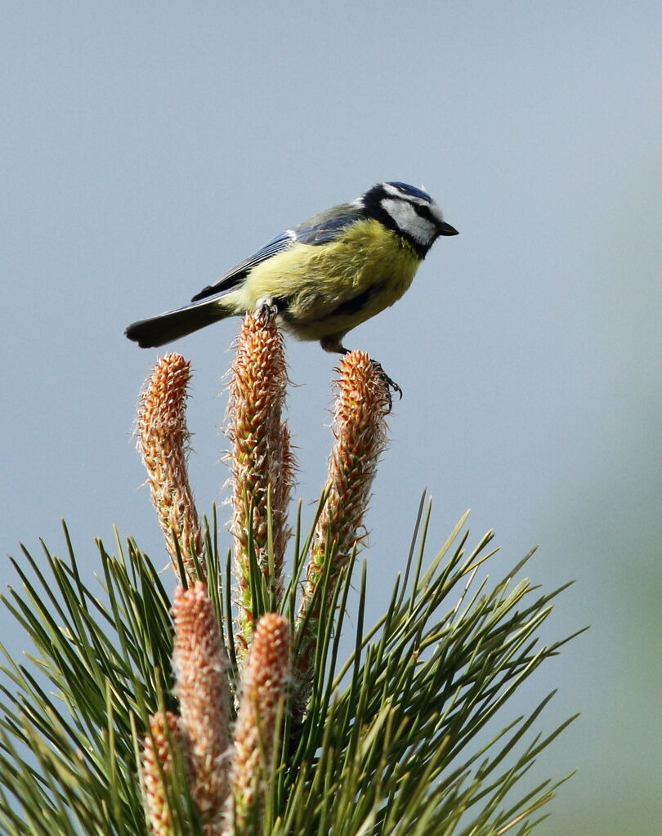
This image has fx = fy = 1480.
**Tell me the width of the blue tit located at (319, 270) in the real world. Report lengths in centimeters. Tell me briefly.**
The blue tit located at (319, 270) is approximately 5.9 centimeters in width.

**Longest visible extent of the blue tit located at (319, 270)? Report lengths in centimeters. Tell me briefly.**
A ruler laid along the blue tit located at (319, 270) would read about 10.7 centimeters.

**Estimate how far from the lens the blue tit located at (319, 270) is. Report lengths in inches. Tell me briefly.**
The blue tit located at (319, 270) is at a depth of 18.4 inches.

